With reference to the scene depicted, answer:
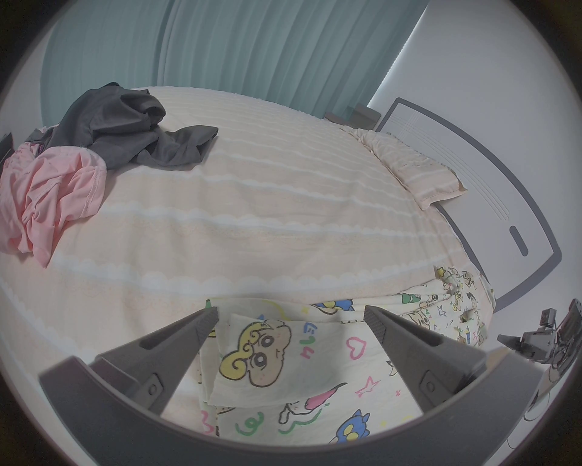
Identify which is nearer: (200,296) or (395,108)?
(200,296)

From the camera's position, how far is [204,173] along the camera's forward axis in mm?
200

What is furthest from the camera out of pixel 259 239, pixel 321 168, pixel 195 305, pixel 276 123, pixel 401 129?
pixel 401 129

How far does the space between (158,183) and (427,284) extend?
1.486ft

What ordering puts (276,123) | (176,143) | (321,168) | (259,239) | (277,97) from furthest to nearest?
(277,97), (276,123), (321,168), (176,143), (259,239)

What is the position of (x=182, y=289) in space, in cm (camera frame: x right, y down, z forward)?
(-8.8, 4.6, 10.8)

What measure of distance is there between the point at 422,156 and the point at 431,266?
84.5 cm

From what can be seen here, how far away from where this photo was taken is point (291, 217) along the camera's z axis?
20.5cm

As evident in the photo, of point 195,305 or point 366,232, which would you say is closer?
point 195,305

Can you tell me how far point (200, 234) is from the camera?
14.3cm

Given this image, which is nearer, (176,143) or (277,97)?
(176,143)

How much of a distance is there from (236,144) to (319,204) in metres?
0.208

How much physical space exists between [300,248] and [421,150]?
1.145 meters

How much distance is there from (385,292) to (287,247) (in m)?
0.144

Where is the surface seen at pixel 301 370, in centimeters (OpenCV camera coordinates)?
(0.8, 10.0, 9.1)

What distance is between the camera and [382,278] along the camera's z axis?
193mm

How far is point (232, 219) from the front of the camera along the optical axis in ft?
0.556

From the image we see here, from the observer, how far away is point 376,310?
3.18 inches

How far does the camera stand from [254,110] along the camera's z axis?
1.741 feet

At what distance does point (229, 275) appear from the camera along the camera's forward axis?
0.417 ft

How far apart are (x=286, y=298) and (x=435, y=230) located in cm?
61.3

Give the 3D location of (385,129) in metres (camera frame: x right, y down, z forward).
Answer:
(0.757, -0.825, 0.993)

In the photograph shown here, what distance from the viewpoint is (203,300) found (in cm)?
10.9
